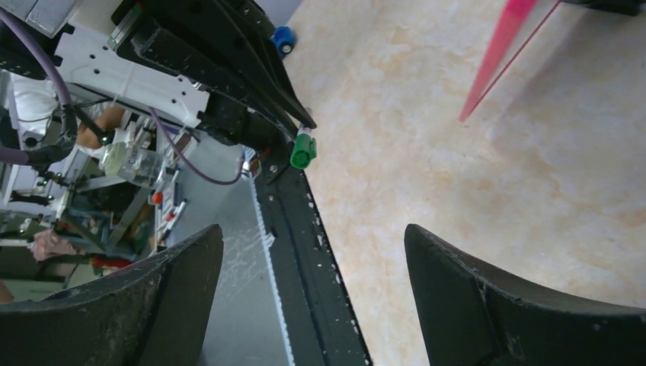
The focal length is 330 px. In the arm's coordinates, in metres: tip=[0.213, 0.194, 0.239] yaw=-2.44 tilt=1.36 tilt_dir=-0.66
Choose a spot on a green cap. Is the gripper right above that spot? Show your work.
Green cap: at (302, 149)
Spot straight below the gripper: (489, 279)
Gap right in the picture: about -0.019 m
Gap up in the picture: about 0.053 m
Picture right, in the arm's axes = (cos(yaw), sin(yaw)) = (cos(-2.44), sin(-2.44)) = (-0.764, -0.645)
Picture up, in the arm's axes = (-sin(yaw), cos(yaw)) = (0.645, -0.764)
Move = gap right * picture right + gap up * picture up = -0.019 * (-0.764, -0.645) + 0.053 * (0.645, -0.764) = (0.049, -0.028) m
New position = tip + move = (0.213, 0.194) + (0.049, -0.028) = (0.262, 0.166) m
Distance to move = sqrt(0.049^2 + (-0.028)^2) = 0.056 m
Lined up (within 0.02 m)? 0.056 >= 0.02, so no
